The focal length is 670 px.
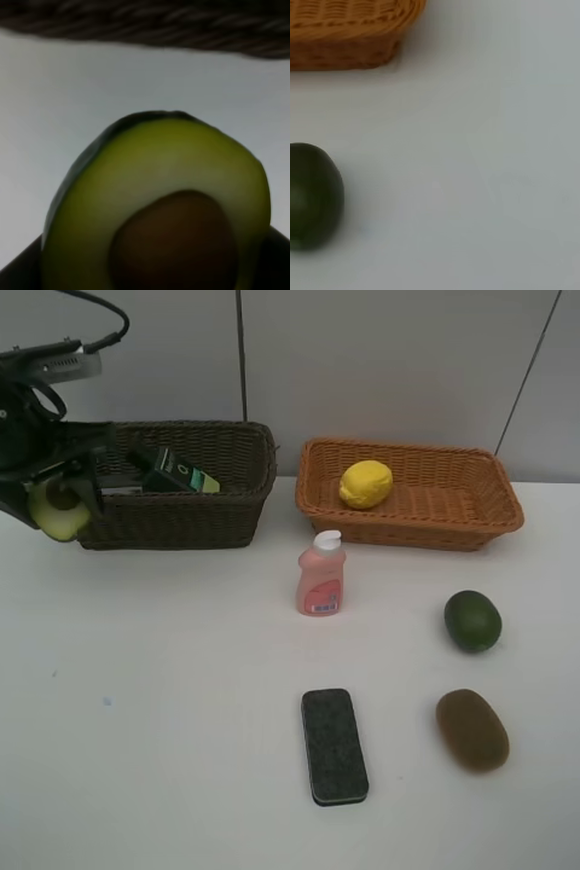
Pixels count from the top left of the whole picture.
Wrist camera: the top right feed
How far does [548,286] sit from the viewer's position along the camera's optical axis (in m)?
0.41

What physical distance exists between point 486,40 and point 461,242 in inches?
7.87

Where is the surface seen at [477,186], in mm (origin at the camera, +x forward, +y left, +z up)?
(462, -29, -28)

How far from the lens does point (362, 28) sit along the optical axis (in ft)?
1.60

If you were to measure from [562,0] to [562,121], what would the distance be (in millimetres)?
145

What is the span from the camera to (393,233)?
44.2 cm

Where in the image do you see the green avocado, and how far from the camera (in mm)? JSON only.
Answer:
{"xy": [299, 193], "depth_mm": 410}

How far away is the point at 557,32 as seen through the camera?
1.835ft

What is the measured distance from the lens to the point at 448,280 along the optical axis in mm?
417

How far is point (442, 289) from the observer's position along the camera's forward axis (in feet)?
1.35

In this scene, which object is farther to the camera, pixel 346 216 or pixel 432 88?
pixel 432 88

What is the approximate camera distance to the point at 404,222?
0.45m

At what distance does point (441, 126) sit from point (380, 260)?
0.12 m

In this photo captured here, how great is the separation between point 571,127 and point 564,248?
4.06 inches

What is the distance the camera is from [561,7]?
1.905 ft

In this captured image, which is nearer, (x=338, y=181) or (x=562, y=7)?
(x=338, y=181)

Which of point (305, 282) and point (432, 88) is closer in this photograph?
point (305, 282)

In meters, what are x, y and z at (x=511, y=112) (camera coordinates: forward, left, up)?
(0.504, -0.058, 0.024)
